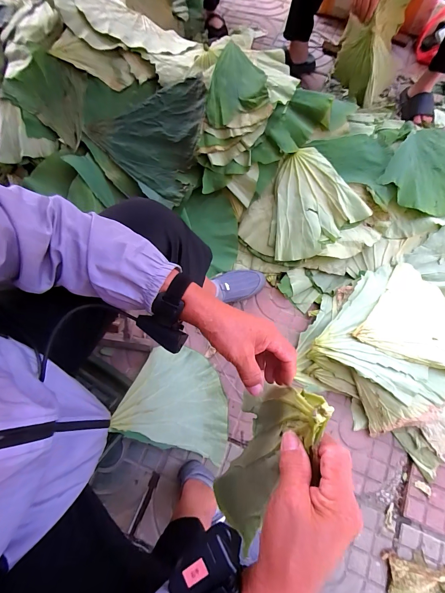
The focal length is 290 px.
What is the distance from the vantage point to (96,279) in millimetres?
363

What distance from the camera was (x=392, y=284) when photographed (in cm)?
87.9

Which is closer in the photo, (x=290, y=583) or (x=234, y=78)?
(x=290, y=583)

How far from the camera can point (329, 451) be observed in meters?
0.266

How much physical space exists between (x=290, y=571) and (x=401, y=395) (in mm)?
659

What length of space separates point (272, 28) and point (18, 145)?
1.334 m

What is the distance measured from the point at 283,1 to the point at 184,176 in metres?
1.400

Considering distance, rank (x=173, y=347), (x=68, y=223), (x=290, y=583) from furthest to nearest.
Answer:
(x=173, y=347) > (x=68, y=223) > (x=290, y=583)

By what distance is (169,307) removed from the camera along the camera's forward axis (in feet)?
1.199

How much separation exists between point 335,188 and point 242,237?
31.5cm

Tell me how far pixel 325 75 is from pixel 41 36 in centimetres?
113.9

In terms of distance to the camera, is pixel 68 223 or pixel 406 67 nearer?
pixel 68 223

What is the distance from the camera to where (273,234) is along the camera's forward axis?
914mm

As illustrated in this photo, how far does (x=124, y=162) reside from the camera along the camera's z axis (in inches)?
38.45

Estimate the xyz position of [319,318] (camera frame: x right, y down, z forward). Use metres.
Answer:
(0.291, 0.065, 0.867)

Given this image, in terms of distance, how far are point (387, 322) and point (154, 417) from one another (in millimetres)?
677

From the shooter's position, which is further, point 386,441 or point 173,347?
point 386,441

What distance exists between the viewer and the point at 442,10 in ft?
4.135

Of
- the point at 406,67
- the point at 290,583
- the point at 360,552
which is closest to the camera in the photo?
the point at 290,583

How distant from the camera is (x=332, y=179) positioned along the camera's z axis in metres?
0.884

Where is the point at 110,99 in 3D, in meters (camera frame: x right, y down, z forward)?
(-0.370, -0.653, 0.955)

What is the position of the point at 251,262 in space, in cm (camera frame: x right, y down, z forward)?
(9.8, -11.3, 96.3)

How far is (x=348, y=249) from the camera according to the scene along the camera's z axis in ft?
2.910
